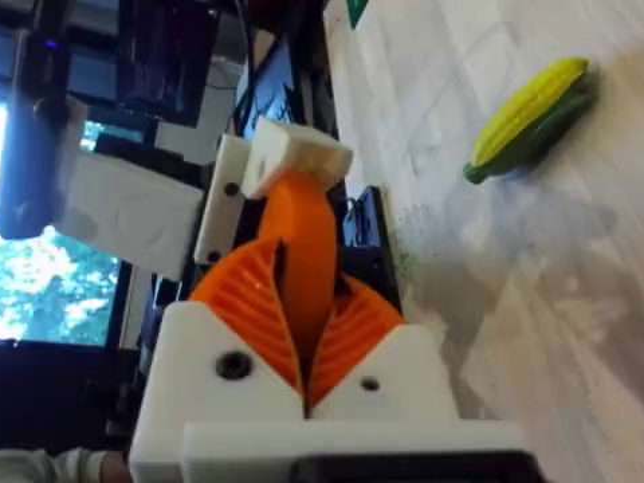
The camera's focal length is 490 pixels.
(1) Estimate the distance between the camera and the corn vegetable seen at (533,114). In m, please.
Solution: 0.287 m
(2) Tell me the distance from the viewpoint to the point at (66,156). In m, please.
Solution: 0.281 m
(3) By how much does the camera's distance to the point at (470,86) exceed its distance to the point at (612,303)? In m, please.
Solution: 0.141 m
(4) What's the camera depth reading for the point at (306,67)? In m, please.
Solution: 0.803 m
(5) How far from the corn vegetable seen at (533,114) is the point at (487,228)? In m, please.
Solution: 0.086 m
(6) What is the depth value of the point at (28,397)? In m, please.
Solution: 1.678 m
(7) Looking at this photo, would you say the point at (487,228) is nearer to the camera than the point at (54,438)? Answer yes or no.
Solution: yes
